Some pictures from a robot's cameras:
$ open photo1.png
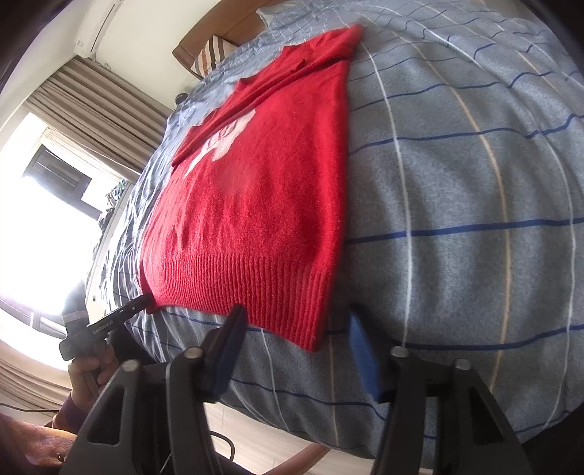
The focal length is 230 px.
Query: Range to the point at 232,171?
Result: 0.186 metres.
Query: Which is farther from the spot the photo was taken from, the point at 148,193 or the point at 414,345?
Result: The point at 148,193.
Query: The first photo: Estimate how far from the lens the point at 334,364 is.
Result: 0.113 metres.
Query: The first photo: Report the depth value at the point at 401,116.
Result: 0.110 metres.
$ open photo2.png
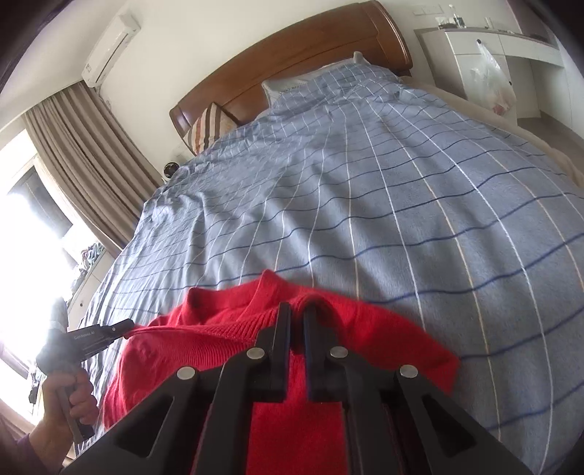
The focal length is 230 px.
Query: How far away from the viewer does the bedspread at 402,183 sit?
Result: 0.233 metres.
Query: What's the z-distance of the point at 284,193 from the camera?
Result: 0.358 metres.
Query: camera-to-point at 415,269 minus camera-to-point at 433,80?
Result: -0.850 metres.
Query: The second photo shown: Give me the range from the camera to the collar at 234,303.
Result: 0.227 metres.
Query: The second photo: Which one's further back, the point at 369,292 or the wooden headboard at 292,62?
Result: The wooden headboard at 292,62.
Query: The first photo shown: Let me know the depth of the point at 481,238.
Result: 0.071 metres.
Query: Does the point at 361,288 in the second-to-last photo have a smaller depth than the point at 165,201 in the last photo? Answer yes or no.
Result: Yes.
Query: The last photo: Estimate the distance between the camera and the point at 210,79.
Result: 1.195 metres.
